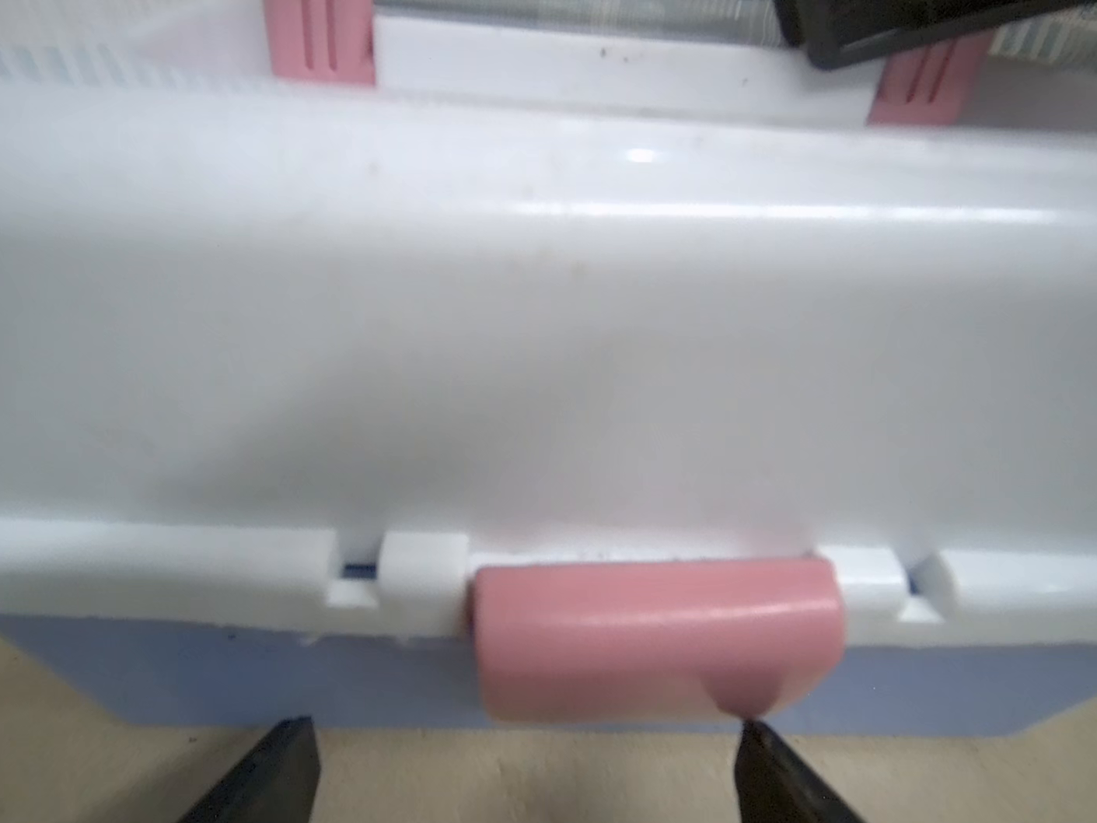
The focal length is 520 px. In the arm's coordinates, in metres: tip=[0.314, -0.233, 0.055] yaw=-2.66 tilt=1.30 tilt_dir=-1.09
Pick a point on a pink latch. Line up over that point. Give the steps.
Pink latch: at (657, 639)
Where the gripper would land: (517, 752)
Gap right in the image ≈ 0.017 m
Gap up in the image ≈ -0.001 m
Image right, in the arm's axes = (cos(yaw), sin(yaw)) = (cos(-2.66), sin(-2.66)) = (-0.886, -0.463)
Image up, in the arm's axes = (-sin(yaw), cos(yaw)) = (0.463, -0.886)
Move = gap right × image right + gap up × image up = 0.017 × (-0.886, -0.463) + (-0.001) × (0.463, -0.886) = (-0.016, -0.007) m
Target = tip + move = (0.314, -0.233) + (-0.016, -0.007) = (0.298, -0.240) m
Distance to move = √((-0.016)² + (-0.007)²) = 0.017 m
Lined up already (within 0.02 m)? 0.017 < 0.02, so yes
